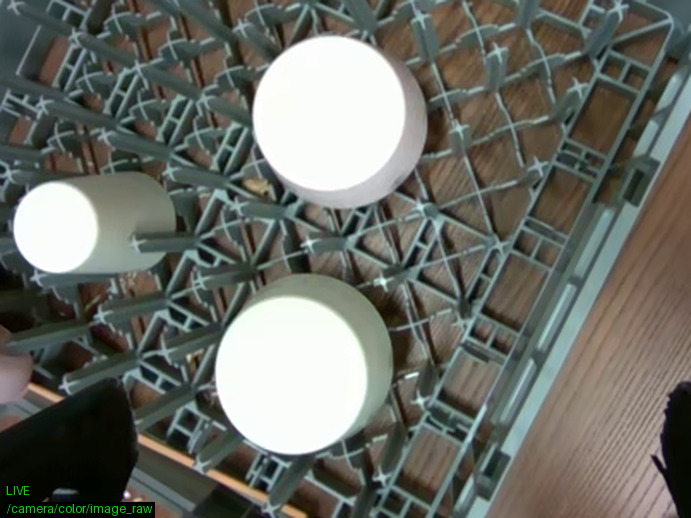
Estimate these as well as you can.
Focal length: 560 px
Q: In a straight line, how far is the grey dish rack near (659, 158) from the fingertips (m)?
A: It measures 0.275m.
